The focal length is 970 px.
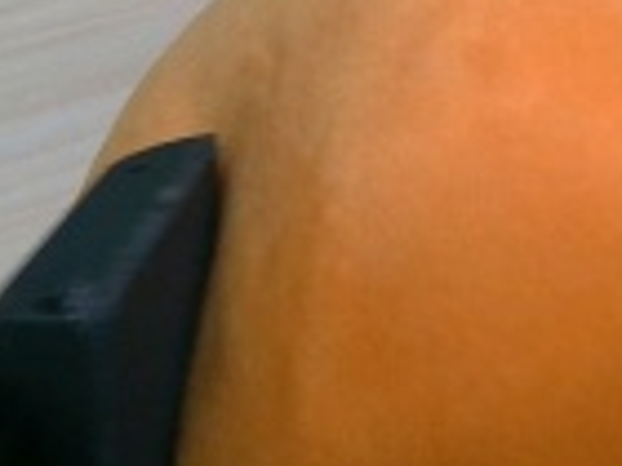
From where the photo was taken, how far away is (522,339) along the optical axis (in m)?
0.077

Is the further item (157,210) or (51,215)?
(51,215)

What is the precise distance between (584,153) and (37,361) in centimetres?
4.6

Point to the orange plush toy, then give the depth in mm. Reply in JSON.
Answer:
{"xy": [553, 272], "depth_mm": 78}

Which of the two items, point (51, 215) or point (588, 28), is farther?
point (51, 215)

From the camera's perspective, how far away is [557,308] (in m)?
0.077

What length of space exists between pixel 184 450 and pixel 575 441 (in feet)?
0.105

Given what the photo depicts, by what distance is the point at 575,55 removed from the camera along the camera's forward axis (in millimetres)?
85

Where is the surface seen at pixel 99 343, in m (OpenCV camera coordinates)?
(-0.014, 0.007, 0.067)

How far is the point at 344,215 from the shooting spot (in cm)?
8.2

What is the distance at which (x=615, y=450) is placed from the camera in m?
0.075

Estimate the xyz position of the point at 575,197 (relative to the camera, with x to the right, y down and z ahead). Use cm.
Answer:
(2.2, -0.3, 8.0)

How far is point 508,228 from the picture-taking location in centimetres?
7.9

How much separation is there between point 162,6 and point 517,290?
0.208 m

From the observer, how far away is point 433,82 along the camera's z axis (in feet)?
0.276

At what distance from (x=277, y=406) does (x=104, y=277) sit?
0.019 m

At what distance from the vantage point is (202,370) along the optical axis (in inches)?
3.37

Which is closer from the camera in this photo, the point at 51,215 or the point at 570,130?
the point at 570,130
